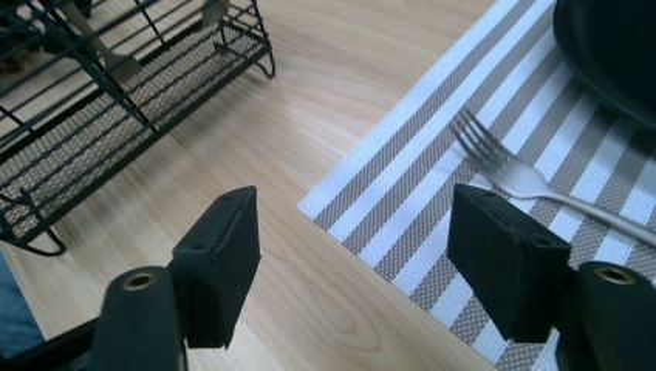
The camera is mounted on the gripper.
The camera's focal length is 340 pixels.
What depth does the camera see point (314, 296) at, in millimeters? about 176 millimeters
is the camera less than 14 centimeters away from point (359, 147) no
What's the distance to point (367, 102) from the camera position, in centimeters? about 24.0 centimeters
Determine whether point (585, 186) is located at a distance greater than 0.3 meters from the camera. no
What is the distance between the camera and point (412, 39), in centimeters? about 26.7 centimeters
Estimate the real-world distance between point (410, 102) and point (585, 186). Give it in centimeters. about 11.3 centimeters
